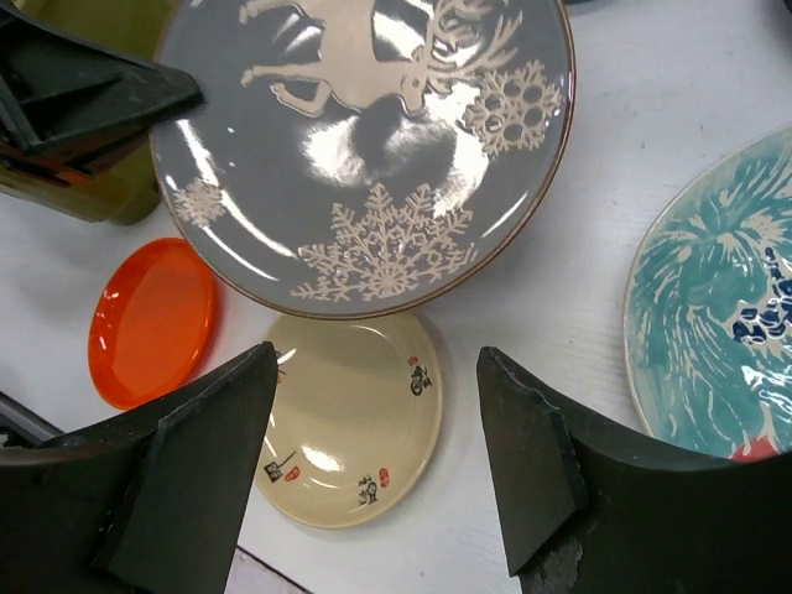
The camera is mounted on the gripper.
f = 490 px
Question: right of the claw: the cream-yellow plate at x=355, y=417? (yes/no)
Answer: No.

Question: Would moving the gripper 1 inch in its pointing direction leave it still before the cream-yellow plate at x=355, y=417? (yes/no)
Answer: Yes.

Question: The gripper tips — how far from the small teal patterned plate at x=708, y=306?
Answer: The gap between the jaw tips and the small teal patterned plate at x=708, y=306 is about 7.0 inches.

